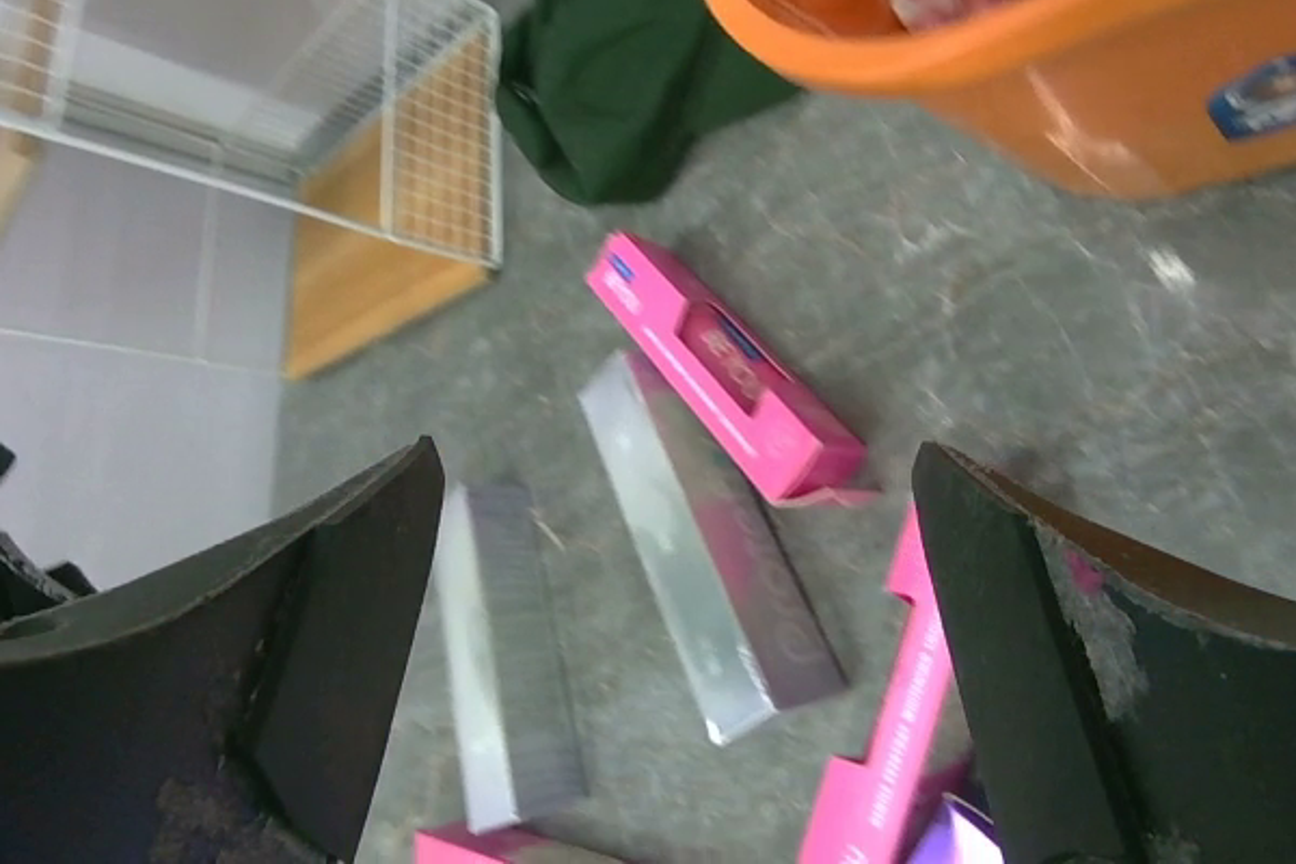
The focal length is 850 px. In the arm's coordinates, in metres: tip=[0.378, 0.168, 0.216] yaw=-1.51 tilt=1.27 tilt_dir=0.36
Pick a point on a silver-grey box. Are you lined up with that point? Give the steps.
Silver-grey box: at (757, 653)
Going straight down, the gripper lands at: (1074, 524)
Offset right in the image ≈ -0.106 m
Offset up in the image ≈ -0.043 m
Image right, in the arm's axes = (cos(yaw), sin(yaw)) = (cos(-1.51), sin(-1.51)) = (0.061, -0.998)
Image up, in the arm's axes = (-sin(yaw), cos(yaw)) = (0.998, 0.061)
Move = offset right · image right + offset up · image up = -0.106 · (0.061, -0.998) + (-0.043) · (0.998, 0.061) = (-0.049, 0.103) m
Target = tip + move = (0.378, 0.168) + (-0.049, 0.103) = (0.329, 0.271) m
Length of the move = √((-0.049)² + 0.103²) = 0.114 m
Lined up (within 0.02 m)? 0.114 ≥ 0.02, so no
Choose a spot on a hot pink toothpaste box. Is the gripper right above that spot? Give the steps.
Hot pink toothpaste box: at (780, 433)
Going straight down, the gripper lands at: (1074, 524)
Offset right in the image ≈ -0.094 m
Offset up in the image ≈ 0.040 m
Image right, in the arm's axes = (cos(yaw), sin(yaw)) = (cos(-1.51), sin(-1.51)) = (0.061, -0.998)
Image up, in the arm's axes = (-sin(yaw), cos(yaw)) = (0.998, 0.061)
Move = offset right · image right + offset up · image up = -0.094 · (0.061, -0.998) + 0.040 · (0.998, 0.061) = (0.034, 0.096) m
Target = tip + move = (0.378, 0.168) + (0.034, 0.096) = (0.412, 0.264) m
Length of the move = √(0.034² + 0.096²) = 0.102 m
Lined up (within 0.02 m)? 0.102 ≥ 0.02, so no
